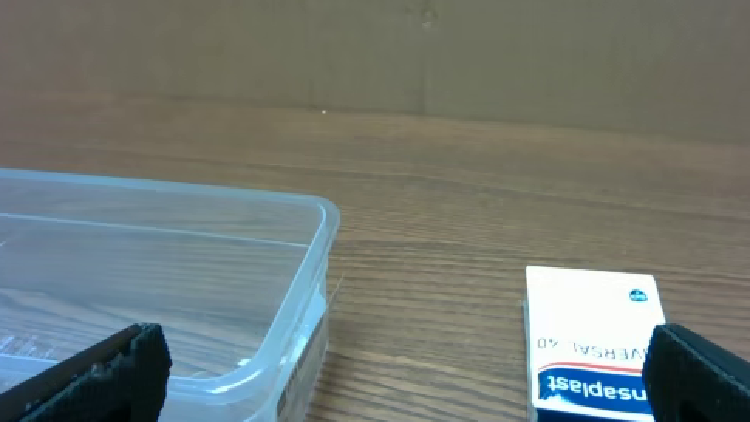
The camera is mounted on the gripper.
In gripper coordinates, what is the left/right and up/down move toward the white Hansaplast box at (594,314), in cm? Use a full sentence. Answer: The in-plane displacement from the gripper axis to the white Hansaplast box at (594,314) amounts to 11.3 cm right and 12.9 cm down.
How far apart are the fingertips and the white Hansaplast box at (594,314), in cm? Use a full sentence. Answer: The distance from the fingertips to the white Hansaplast box at (594,314) is 23.4 cm.
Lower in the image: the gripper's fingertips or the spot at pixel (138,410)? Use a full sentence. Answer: The spot at pixel (138,410) is lower in the image.
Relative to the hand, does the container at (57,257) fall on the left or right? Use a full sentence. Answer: From the hand's current position, the container at (57,257) is to the left.
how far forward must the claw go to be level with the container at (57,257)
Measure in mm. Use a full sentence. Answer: Looking down the gripper's axis, the fingertips are behind the container at (57,257) by 224 mm.
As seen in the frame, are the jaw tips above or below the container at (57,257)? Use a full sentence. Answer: The jaw tips appear below the container at (57,257) in the frame.
